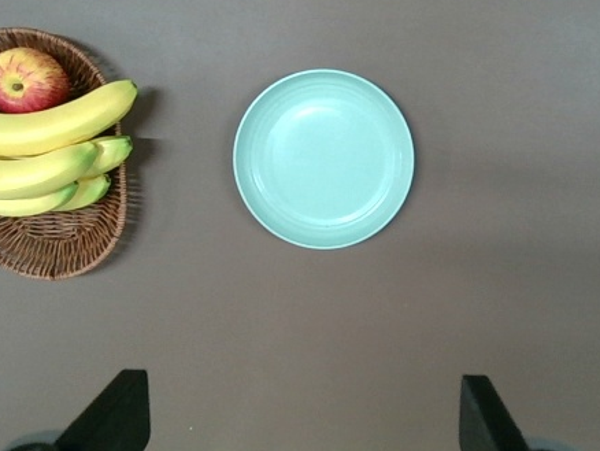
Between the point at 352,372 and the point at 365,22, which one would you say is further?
the point at 352,372

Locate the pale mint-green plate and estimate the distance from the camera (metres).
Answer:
[323,158], 0.600 metres

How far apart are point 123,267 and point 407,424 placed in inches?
16.00

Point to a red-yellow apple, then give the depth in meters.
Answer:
[26, 80], 0.543 meters

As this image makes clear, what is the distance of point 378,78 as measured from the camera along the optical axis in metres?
0.576

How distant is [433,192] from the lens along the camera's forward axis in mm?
602

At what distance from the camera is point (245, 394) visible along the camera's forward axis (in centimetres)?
69.2

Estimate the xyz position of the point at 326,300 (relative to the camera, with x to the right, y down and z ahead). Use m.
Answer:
(0.033, 0.091, 0.649)

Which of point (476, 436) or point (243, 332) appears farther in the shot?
point (243, 332)

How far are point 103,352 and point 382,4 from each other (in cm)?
54.0

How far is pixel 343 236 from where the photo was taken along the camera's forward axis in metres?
0.607

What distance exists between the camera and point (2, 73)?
54.0cm

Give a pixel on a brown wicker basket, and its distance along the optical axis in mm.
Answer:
(47,247), 652 mm

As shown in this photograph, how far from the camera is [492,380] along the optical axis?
654mm

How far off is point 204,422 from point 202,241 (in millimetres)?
245

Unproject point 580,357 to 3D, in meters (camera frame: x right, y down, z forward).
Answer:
(0.346, 0.163, 0.636)

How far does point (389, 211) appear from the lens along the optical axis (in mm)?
591

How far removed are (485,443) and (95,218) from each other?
592 mm

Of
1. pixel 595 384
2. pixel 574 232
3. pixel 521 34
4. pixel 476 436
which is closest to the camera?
pixel 476 436

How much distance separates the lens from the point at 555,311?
624 mm
